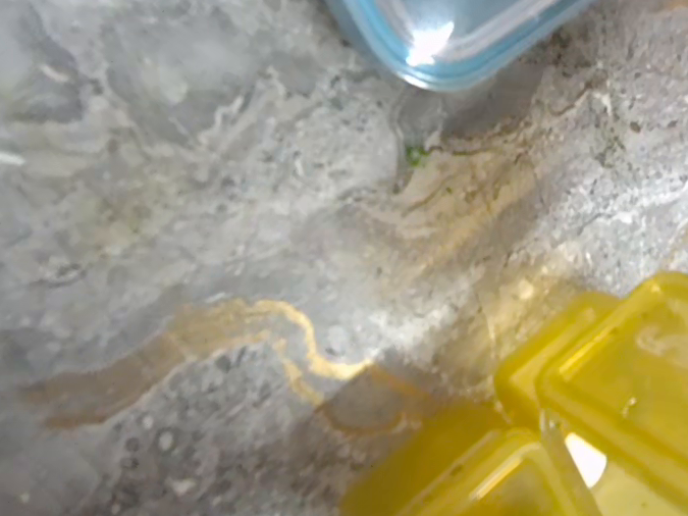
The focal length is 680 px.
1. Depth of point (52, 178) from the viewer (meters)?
Approx. 0.097 m
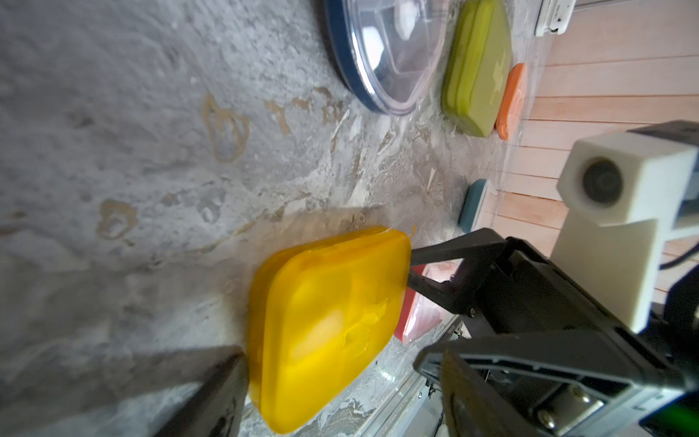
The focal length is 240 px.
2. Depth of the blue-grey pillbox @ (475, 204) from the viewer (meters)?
Approx. 0.293 m
